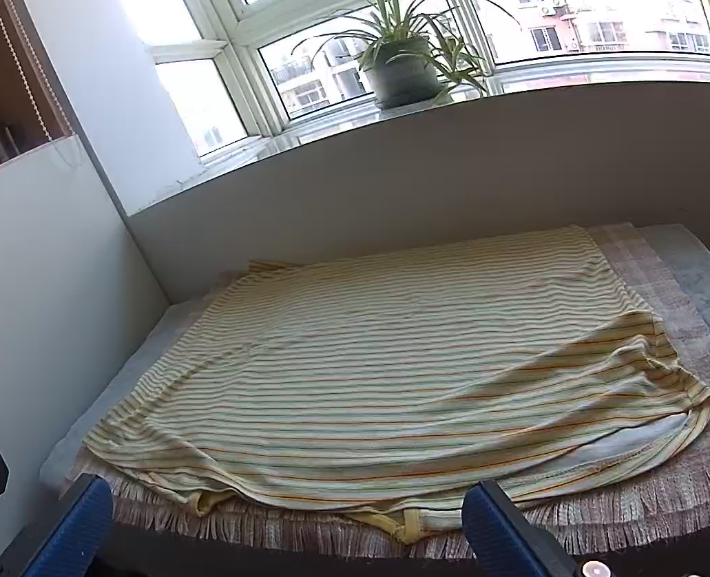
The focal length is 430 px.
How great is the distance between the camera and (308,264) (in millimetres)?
667

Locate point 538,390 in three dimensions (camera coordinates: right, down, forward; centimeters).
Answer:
(13.4, 6.7, 27.8)

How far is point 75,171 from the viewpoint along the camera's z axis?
1.996ft

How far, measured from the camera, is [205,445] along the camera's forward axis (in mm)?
326

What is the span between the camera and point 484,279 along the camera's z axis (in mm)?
442

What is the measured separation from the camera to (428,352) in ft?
1.181

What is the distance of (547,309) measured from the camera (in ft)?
1.191

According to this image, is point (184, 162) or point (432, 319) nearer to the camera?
point (432, 319)

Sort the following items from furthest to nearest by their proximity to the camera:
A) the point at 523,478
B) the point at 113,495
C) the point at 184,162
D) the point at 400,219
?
the point at 184,162, the point at 400,219, the point at 113,495, the point at 523,478

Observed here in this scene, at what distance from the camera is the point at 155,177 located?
78.9 centimetres

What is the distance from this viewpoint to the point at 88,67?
63.6 centimetres

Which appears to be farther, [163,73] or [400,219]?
[163,73]

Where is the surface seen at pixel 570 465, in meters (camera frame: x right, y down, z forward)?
(0.136, 0.099, 0.218)

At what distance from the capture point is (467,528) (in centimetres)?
10.1

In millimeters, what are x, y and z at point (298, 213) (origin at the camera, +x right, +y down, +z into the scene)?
(-82, -114, 630)

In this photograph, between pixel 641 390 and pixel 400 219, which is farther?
pixel 400 219

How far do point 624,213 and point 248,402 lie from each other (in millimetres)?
528

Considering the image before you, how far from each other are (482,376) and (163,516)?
0.280 meters

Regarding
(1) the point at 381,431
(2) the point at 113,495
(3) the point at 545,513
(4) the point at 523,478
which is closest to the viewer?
(3) the point at 545,513

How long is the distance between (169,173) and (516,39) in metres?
1.050

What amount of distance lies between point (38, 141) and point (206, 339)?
0.523 m

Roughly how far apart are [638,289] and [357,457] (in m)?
0.311

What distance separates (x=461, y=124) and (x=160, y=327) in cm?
55.8
